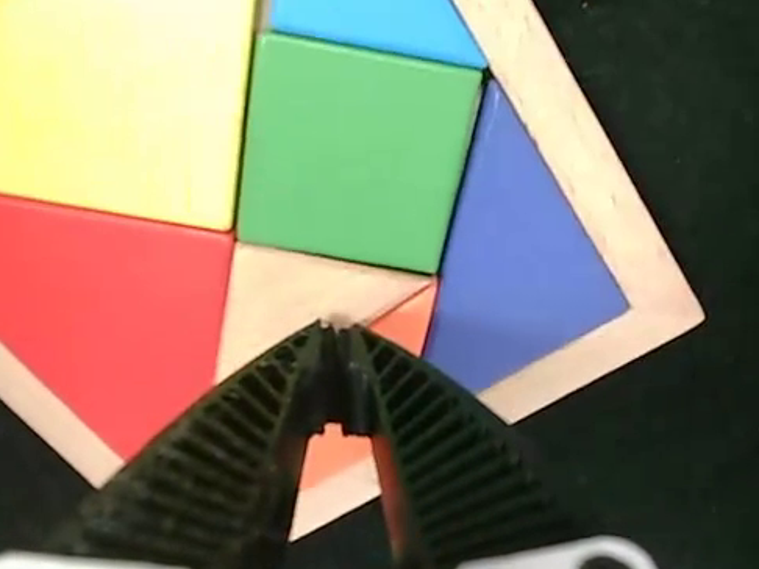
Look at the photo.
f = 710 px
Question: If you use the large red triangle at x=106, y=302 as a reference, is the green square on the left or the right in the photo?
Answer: right

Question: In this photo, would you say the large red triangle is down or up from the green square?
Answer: down

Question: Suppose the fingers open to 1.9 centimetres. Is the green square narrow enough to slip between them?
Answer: no

